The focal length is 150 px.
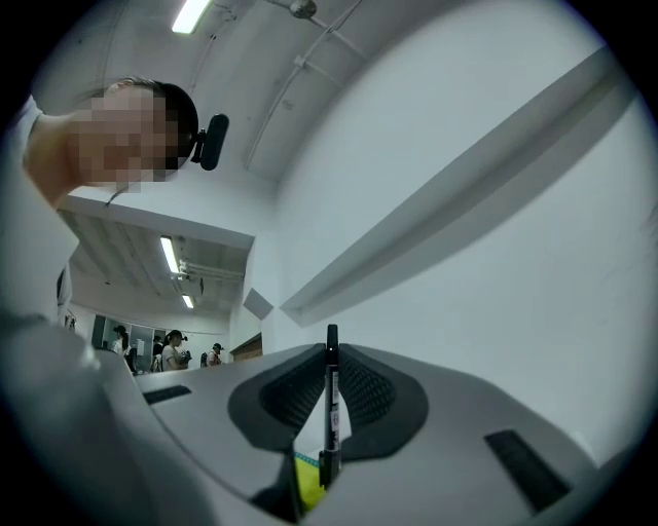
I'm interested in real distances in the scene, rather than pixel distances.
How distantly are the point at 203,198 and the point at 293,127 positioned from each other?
116.1 cm

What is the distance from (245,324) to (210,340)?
3902mm

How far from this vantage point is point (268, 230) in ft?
4.233

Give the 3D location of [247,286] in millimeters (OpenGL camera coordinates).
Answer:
(-674, -167, -1155)

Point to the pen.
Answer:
[332, 401]

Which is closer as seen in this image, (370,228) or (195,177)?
(370,228)

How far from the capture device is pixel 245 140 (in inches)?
56.41

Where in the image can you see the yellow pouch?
(306, 481)

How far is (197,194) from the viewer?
1083 millimetres

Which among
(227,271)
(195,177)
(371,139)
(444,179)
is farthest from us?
(227,271)

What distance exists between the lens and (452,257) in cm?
40.0

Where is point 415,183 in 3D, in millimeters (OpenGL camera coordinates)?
(231, 225, -367)

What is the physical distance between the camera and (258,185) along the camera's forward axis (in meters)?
1.626

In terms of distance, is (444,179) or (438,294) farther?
(438,294)

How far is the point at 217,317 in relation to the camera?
4793 millimetres

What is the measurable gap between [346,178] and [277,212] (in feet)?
3.602

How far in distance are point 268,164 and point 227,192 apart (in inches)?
25.35

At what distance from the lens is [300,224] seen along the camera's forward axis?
93.9cm

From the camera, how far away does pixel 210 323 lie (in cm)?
455.4
